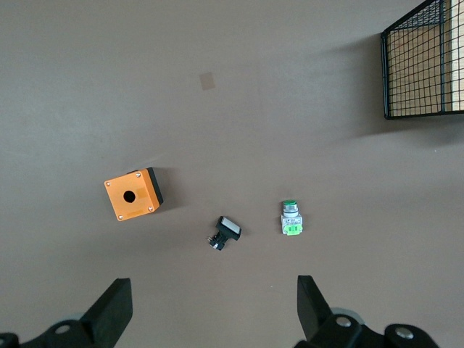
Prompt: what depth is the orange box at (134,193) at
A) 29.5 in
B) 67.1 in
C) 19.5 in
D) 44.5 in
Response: C)

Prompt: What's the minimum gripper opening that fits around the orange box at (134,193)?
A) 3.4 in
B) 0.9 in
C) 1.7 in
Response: A)

